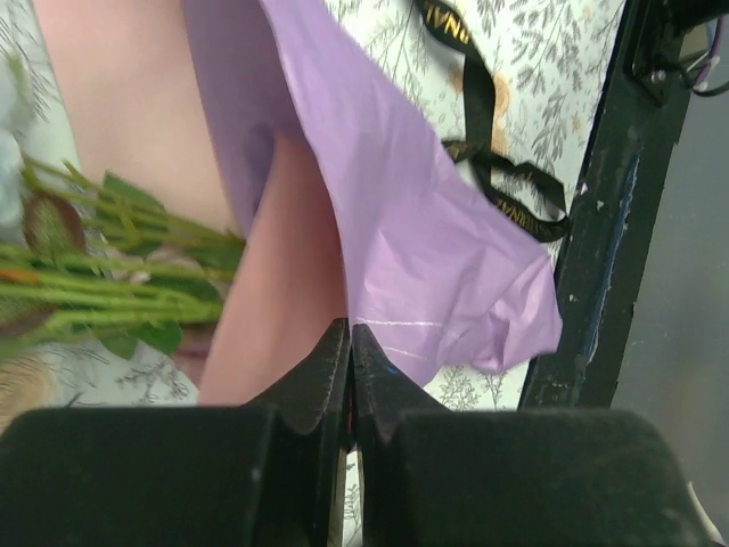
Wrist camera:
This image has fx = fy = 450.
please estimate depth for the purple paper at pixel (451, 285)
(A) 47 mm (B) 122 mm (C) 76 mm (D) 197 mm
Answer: (D)
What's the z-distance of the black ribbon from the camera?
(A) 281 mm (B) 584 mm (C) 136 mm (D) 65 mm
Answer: (A)
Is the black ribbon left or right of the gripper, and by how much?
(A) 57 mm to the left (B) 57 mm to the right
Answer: (B)
